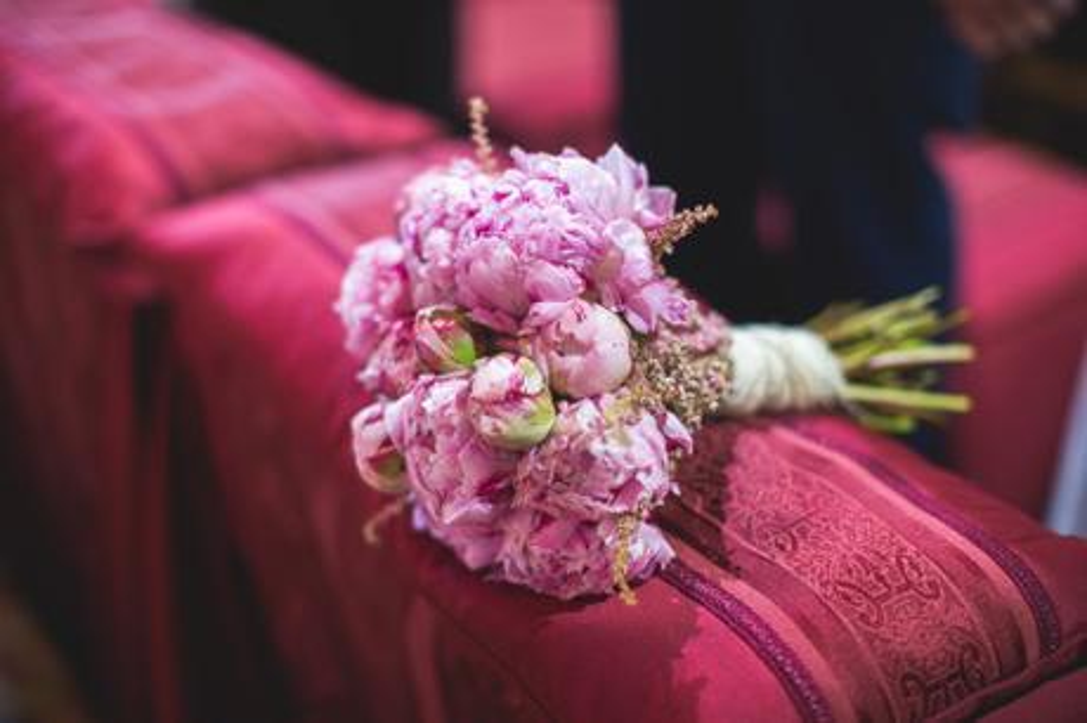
In the real world, the longest dimension of the bridal bouquet is about 12 inches.
In reality, the bridal bouquet is 8 inches wide.
The camera sees the bridal bouquet at a depth of 31 inches.
